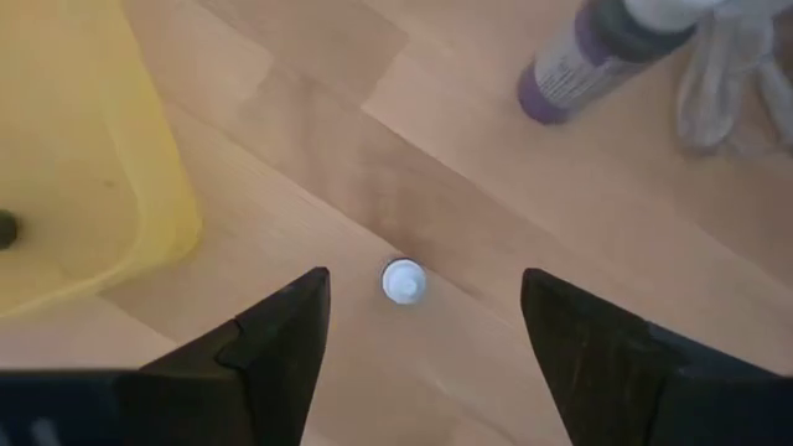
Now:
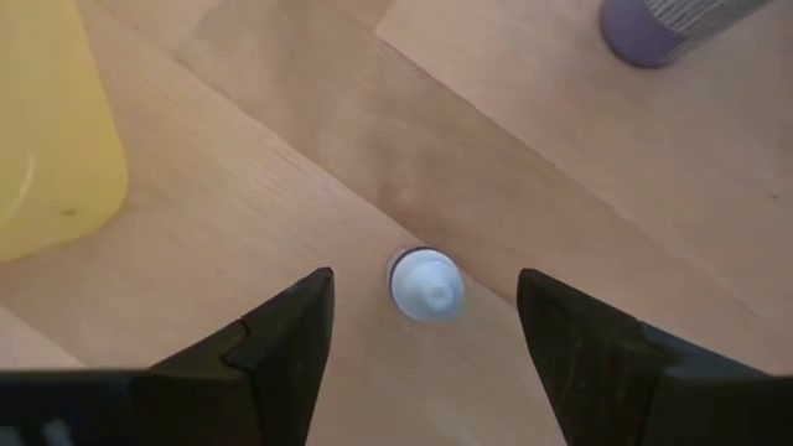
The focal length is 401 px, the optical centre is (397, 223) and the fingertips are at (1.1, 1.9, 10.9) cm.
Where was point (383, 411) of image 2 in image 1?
[383, 369]
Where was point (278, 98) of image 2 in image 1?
[299, 159]
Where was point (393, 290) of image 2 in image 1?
[384, 287]
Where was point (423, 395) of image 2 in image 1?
[410, 357]
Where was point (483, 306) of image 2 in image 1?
[448, 295]
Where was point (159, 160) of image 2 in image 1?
[221, 207]
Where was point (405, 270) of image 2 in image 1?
[390, 273]
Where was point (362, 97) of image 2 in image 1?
[355, 154]
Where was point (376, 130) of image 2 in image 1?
[365, 176]
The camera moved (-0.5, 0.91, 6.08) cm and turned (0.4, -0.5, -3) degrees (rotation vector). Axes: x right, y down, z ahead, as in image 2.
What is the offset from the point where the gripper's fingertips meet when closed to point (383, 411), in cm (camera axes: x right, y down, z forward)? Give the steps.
Same point in image 1: (383, 369)
Lens distortion: small
With the camera's turn undone = (383, 369) rotated by (-0.4, 0.5, 3) degrees = (379, 371)
Shift in y = 371 - 411 = -40 px
Pixels from centre = 371 - 223 = 148 px
Depth = (focal length · move down - pixels from centre · move ahead) / shift = (401 · 0.91 - 148 · 6.08) / (-40) = (364.91 - 899.84) / (-40) = -534.93 / (-40) = 13.4 cm
Right of the camera = (x - centre x) · depth / focal length = (383 - 397) · 13.4 / 401 = -0.5 cm
Down from the camera = (y - centre y) · depth / focal length = (411 - 223) · 13.4 / 401 = 6.3 cm
From the fingertips = (right, down, depth) - fingertips = (-0.5, 6.3, 13.4) - (1.1, 1.9, 10.9) = (-1.6, 4.4, 2.5) cm
Between the fingers? no
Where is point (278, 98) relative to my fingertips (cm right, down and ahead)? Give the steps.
Same point in image 1: (299, 159)
Lens distortion: small
With the camera's turn undone = (299, 159) rotated by (-0.4, 0.5, 3) degrees = (306, 157)
Shift in y = 157 - 98 = 59 px
Pixels from centre = 157 - 223 = -66 px
Depth = (focal length · move down - pixels from centre · move ahead) / shift = (401 · 0.91 - (-66) · 6.08) / 59 = (364.91 - (-401.28)) / 59 = 766.19 / 59 = 13.0 cm
Right of the camera = (x - centre x) · depth / focal length = (278 - 397) · 13.0 / 401 = -3.9 cm
Down from the camera = (y - centre y) · depth / focal length = (98 - 223) · 13.0 / 401 = -4.1 cm
From the fingertips = (right, down, depth) - fingertips = (-3.9, -4.1, 13.0) - (1.1, 1.9, 10.9) = (-5.0, -6.0, 2.1) cm
Between the fingers? no
